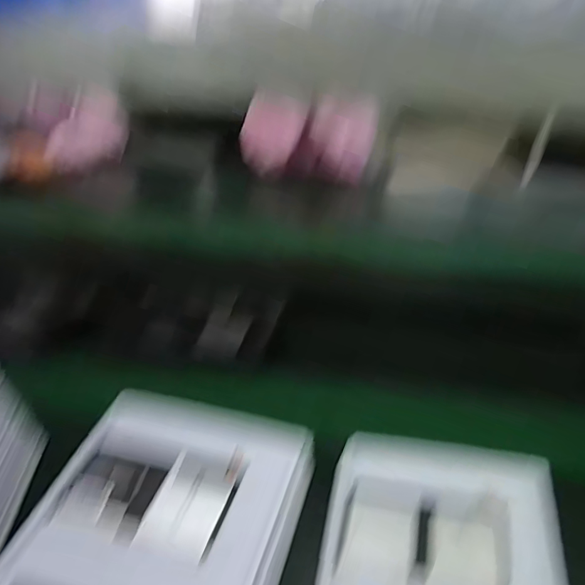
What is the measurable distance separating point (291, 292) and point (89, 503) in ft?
1.458

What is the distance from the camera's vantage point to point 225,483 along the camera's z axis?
0.490 metres

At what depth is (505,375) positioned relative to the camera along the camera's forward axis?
1061 millimetres

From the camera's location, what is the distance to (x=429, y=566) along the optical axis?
1.441ft

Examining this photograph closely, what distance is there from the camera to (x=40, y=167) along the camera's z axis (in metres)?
1.338

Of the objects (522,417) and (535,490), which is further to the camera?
(522,417)

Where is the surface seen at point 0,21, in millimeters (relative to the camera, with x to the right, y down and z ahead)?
(-709, -652, 1416)

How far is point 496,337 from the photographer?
1.099m

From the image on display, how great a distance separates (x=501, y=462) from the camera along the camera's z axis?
520 mm

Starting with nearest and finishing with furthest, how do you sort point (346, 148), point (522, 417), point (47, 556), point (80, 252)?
point (47, 556) → point (80, 252) → point (522, 417) → point (346, 148)

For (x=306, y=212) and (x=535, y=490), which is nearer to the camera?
(x=535, y=490)

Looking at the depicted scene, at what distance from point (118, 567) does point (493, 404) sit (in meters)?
0.890

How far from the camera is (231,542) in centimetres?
44.3

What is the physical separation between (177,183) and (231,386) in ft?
6.528

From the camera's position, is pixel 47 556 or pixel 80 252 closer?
pixel 47 556

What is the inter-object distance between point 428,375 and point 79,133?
1133mm

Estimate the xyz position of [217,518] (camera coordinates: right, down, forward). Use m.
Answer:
(-0.074, 0.230, 0.463)

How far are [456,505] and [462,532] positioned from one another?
0.099 feet

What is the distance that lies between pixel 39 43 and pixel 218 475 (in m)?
1.504

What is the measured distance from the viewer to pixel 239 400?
2.355ft

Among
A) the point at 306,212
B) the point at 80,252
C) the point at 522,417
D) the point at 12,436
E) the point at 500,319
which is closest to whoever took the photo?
the point at 12,436

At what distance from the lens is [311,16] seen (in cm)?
236.7

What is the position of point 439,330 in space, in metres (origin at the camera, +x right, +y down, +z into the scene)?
(0.376, 0.102, 1.170)
